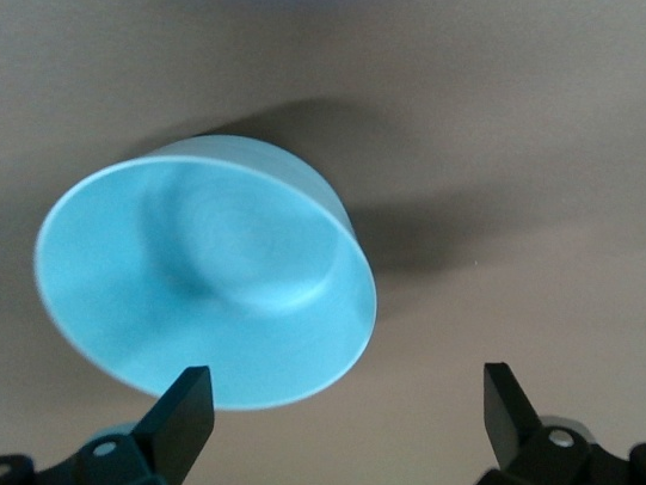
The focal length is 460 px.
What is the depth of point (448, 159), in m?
0.197
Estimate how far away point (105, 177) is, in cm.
16.3
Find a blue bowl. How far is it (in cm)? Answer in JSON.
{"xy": [210, 251], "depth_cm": 21.6}
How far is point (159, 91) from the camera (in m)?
0.181
